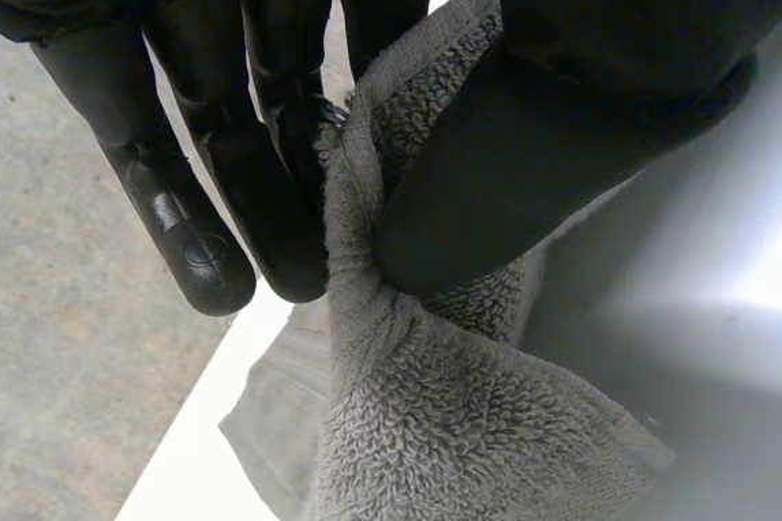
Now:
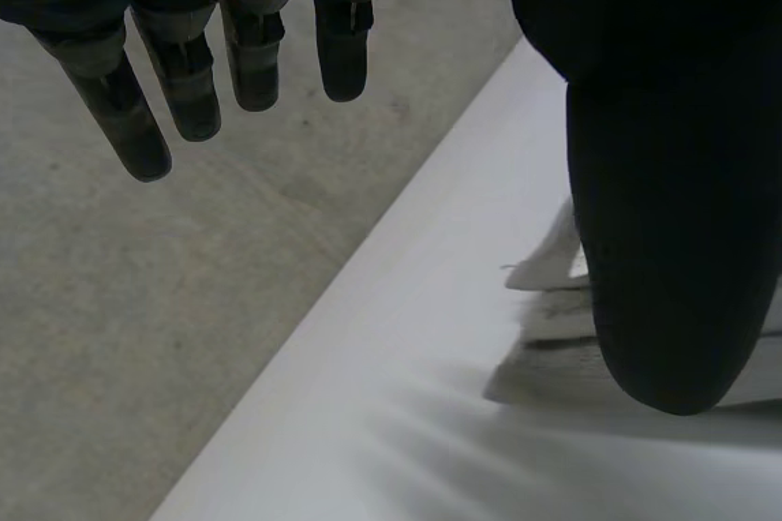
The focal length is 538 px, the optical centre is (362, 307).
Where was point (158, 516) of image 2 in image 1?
[170, 434]
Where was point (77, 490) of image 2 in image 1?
[87, 418]
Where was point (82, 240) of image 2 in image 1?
[53, 171]
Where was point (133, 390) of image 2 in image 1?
[127, 318]
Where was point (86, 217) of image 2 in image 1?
[53, 147]
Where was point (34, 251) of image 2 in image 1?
[7, 187]
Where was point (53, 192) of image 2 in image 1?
[16, 124]
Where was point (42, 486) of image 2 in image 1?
[54, 417]
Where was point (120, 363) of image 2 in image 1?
[111, 292]
